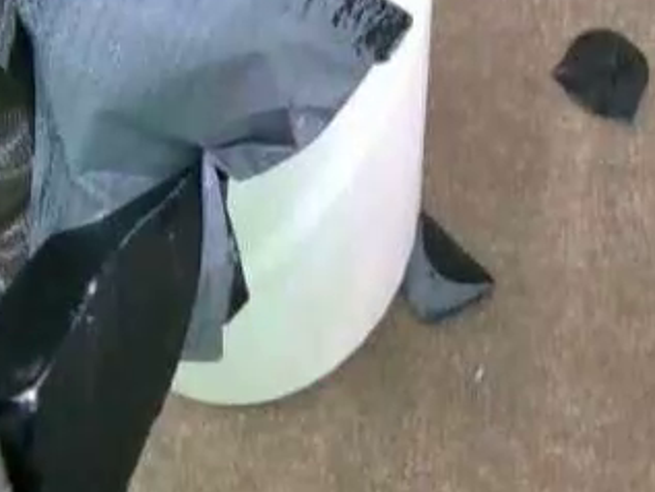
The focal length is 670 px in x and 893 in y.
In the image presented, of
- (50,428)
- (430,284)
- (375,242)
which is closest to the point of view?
(50,428)

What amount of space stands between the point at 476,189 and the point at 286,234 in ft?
0.65

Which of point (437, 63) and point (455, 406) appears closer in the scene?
point (455, 406)

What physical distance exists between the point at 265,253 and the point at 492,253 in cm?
18.9

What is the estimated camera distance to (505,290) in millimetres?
407

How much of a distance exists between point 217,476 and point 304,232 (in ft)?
0.51

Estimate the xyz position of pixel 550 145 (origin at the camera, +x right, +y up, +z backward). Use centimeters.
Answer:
(15.2, 5.1, -44.1)

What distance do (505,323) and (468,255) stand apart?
1.58 inches

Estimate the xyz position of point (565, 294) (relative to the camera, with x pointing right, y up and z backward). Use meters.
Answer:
(0.146, -0.023, -0.400)

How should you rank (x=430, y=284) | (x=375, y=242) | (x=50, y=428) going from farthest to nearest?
1. (x=430, y=284)
2. (x=375, y=242)
3. (x=50, y=428)

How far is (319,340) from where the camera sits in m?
0.35

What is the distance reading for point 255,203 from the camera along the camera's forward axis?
0.841 feet

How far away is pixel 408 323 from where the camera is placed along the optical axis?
1.342 ft

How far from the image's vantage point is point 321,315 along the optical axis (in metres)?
0.34

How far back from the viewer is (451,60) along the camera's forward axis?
0.48m

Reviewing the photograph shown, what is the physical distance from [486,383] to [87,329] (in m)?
0.33

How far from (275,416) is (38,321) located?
0.32m

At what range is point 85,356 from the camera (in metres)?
0.09

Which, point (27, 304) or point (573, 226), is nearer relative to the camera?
point (27, 304)

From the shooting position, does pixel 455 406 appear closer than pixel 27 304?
No

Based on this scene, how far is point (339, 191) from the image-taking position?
280mm

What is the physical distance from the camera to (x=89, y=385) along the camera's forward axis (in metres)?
0.09

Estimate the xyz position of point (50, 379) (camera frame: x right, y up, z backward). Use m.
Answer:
(-0.030, -0.011, -0.079)
